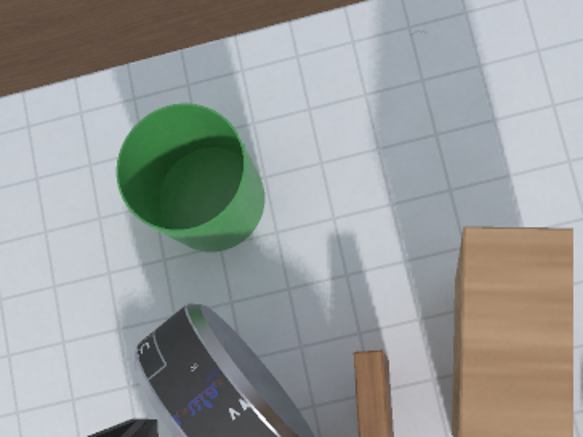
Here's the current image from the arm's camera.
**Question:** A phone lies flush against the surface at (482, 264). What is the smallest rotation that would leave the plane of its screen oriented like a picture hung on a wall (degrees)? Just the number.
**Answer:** 90

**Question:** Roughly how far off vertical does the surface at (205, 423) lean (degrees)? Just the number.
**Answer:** 78

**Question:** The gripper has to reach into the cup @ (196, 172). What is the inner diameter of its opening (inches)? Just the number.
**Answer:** 2.2

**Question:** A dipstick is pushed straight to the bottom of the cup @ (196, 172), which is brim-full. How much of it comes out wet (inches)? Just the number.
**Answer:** 1.9

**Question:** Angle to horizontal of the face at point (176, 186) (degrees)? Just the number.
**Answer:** 0

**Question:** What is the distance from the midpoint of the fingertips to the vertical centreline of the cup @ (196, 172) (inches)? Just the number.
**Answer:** 5.9

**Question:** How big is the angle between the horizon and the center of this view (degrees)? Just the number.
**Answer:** 73

